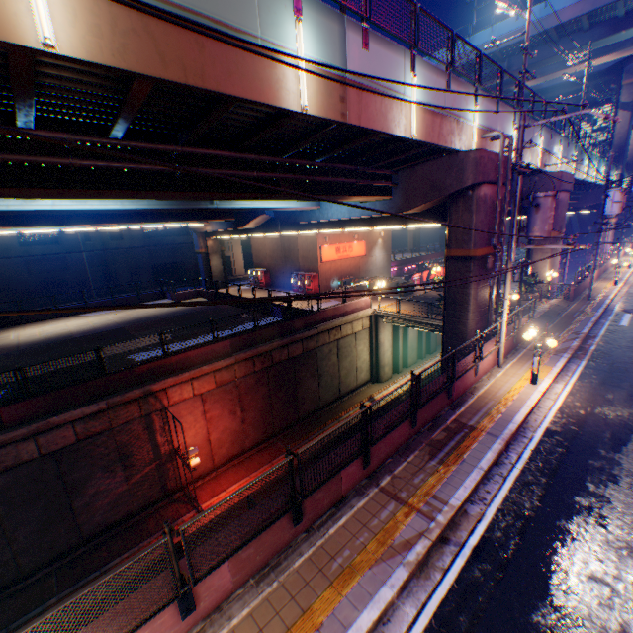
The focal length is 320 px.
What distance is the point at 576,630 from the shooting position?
5.25 metres

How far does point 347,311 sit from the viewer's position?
2325 cm

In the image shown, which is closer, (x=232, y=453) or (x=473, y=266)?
(x=473, y=266)

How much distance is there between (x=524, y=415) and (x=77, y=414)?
16.6 m

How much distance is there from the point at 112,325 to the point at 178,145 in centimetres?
2117

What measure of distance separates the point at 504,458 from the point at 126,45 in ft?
42.0

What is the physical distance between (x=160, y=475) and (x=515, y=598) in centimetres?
1511

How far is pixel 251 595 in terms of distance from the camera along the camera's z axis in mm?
5875

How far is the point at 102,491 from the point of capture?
13.8m

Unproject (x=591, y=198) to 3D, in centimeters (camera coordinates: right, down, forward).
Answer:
(3884, -1666, 4462)

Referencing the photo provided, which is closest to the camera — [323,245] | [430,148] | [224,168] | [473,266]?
[224,168]

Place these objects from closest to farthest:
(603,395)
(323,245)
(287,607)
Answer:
1. (287,607)
2. (603,395)
3. (323,245)

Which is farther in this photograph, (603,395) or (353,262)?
(353,262)

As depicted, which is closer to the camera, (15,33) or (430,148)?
(15,33)

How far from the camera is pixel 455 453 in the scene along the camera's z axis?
29.9 feet

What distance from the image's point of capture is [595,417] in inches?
417

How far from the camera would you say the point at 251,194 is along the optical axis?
1120 centimetres

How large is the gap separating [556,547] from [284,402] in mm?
15332

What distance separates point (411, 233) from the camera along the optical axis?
66812 millimetres

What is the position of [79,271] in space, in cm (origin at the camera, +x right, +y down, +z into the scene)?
(-2872, -546, 3838)

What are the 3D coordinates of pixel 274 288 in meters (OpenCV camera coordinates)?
(-4.92, -3.30, 37.06)

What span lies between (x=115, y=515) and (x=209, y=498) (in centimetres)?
404

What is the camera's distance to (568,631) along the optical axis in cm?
525
